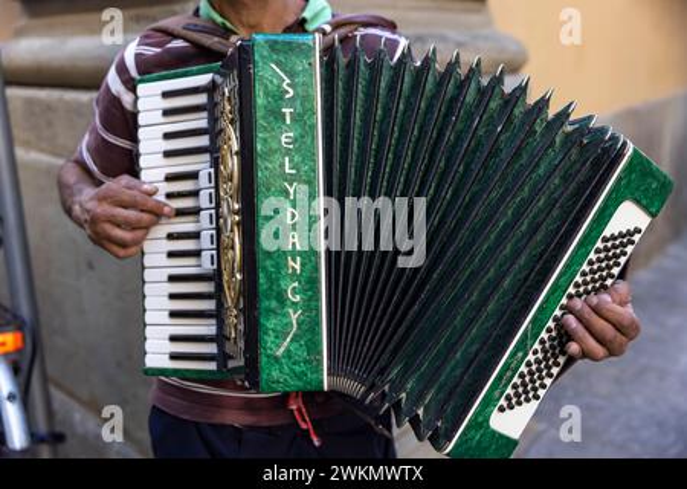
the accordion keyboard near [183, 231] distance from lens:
1.50 m
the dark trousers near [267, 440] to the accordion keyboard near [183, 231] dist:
0.33 m
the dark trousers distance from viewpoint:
1.61 m
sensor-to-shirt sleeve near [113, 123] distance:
1.66 m
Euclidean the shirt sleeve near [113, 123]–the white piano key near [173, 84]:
0.20 m
